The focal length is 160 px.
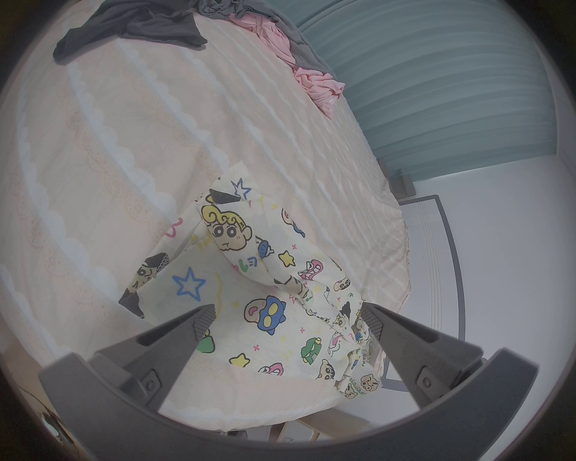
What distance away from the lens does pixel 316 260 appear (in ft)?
0.727

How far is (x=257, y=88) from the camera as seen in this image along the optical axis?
21.3 cm

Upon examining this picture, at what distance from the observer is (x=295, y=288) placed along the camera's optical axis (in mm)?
174

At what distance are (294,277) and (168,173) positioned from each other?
17.2 centimetres

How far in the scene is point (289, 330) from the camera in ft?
0.572

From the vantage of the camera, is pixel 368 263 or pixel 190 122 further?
pixel 368 263

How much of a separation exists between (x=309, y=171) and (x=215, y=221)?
205mm

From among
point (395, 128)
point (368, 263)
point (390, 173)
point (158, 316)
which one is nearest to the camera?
point (158, 316)

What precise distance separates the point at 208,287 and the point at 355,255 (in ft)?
1.169

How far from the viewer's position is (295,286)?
172 mm

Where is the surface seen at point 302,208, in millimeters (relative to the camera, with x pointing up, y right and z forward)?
(34, 25, 244)

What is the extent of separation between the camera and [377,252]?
1.755 ft

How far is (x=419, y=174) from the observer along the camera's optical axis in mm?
1268

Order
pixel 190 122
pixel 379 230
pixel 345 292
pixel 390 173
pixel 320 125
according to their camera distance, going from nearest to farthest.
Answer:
pixel 190 122 < pixel 345 292 < pixel 320 125 < pixel 379 230 < pixel 390 173

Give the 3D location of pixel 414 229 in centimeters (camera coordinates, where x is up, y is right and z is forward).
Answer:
(0.9, 103.2, 103.9)

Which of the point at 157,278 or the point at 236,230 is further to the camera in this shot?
the point at 236,230

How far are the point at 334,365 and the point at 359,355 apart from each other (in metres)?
0.084

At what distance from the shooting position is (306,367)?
190mm

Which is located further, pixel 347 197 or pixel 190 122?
pixel 347 197

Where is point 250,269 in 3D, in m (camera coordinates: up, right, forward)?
(-0.038, -0.036, 0.147)

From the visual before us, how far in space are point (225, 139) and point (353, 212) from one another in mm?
377

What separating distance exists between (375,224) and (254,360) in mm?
642

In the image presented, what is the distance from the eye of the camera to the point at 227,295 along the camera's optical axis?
128mm
